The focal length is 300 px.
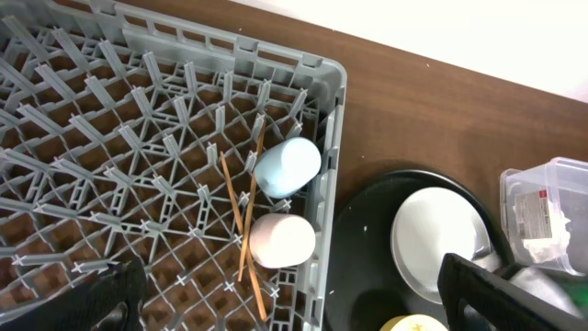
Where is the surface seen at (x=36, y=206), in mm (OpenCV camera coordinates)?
(-324, 51, 370)

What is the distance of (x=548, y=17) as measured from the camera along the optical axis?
19.48 inches

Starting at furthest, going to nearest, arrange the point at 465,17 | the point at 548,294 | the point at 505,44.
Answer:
the point at 505,44
the point at 465,17
the point at 548,294

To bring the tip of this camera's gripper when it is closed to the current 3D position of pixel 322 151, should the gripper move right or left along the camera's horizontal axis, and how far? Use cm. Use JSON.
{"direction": "right", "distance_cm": 4.3}

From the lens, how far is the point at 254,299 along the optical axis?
0.41 m

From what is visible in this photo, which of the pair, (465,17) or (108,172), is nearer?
(108,172)

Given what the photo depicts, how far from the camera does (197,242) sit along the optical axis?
0.42m

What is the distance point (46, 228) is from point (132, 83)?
9.07 inches

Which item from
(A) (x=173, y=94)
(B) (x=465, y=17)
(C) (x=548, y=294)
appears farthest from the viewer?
(B) (x=465, y=17)

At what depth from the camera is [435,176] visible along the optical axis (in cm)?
52.3

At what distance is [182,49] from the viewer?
17.49 inches

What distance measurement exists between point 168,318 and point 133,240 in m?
0.11

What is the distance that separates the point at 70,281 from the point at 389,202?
0.47 meters

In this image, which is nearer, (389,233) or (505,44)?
(389,233)

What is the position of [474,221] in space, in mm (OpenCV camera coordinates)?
(320, 98, 527)

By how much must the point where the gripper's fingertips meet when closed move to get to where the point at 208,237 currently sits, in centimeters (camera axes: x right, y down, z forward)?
(-12.0, 6.6, 32.1)

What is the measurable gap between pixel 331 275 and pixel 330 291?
0.02 m

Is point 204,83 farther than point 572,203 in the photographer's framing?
No

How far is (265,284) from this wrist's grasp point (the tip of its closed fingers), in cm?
34.6

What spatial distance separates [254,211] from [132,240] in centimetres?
16.7

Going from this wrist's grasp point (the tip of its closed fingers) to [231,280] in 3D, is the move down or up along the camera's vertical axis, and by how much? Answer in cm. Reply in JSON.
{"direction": "down", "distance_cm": 12.5}

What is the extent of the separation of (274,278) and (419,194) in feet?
0.92

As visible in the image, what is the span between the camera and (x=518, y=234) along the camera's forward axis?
0.52 meters

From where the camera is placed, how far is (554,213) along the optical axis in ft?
1.52

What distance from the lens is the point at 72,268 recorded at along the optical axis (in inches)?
14.56

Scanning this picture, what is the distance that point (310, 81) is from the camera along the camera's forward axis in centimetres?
47.9

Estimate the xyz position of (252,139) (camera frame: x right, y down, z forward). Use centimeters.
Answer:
(-6.6, -4.2, 46.7)
